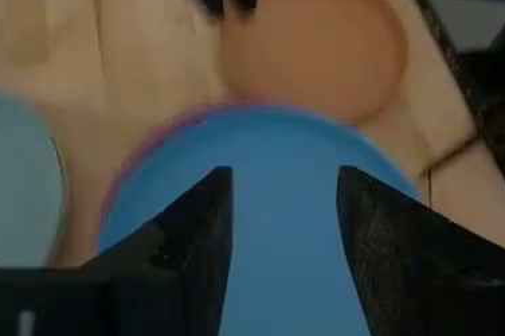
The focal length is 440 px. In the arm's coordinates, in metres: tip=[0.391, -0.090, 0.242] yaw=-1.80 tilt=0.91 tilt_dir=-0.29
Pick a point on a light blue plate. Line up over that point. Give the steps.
Light blue plate: at (293, 311)
Spot straight below the gripper: (248, 301)
Offset right in the picture ≈ 0.027 m
Offset up in the picture ≈ -0.005 m
Picture right, in the arm's axes = (cos(yaw), sin(yaw)) = (cos(-1.80), sin(-1.80)) = (-0.227, -0.974)
Picture up, in the arm's axes = (-sin(yaw), cos(yaw)) = (0.974, -0.227)
Move = offset right * picture right + offset up * picture up = 0.027 * (-0.227, -0.974) + (-0.005) * (0.974, -0.227) = (-0.011, -0.025) m
Goal = tip + move = (0.391, -0.090) + (-0.011, -0.025) = (0.380, -0.115) m
Length of the move = sqrt((-0.011)^2 + (-0.025)^2) = 0.027 m
Lined up already (within 0.02 m)? 0.027 >= 0.02, so no
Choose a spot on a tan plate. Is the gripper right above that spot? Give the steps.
Tan plate: at (317, 50)
Spot straight below the gripper: (248, 301)
Offset right in the picture ≈ 0.070 m
Offset up in the picture ≈ 0.240 m
Picture right, in the arm's axes = (cos(yaw), sin(yaw)) = (cos(-1.80), sin(-1.80)) = (-0.227, -0.974)
Picture up, in the arm's axes = (-sin(yaw), cos(yaw)) = (0.974, -0.227)
Move = offset right * picture right + offset up * picture up = 0.070 * (-0.227, -0.974) + 0.240 * (0.974, -0.227) = (0.218, -0.123) m
Goal = tip + move = (0.391, -0.090) + (0.218, -0.123) = (0.609, -0.213) m
Length of the move = sqrt(0.218^2 + (-0.123)^2) = 0.250 m
Lined up (within 0.02 m)? 0.250 >= 0.02, so no
